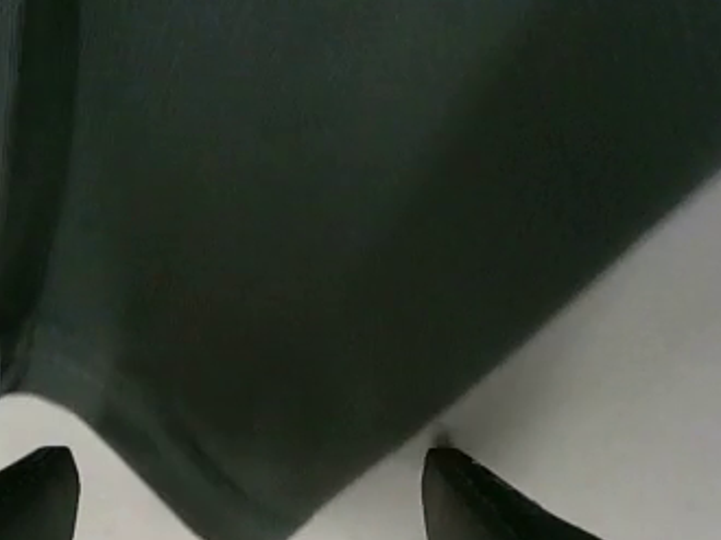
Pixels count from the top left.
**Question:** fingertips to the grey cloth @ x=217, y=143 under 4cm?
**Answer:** No.

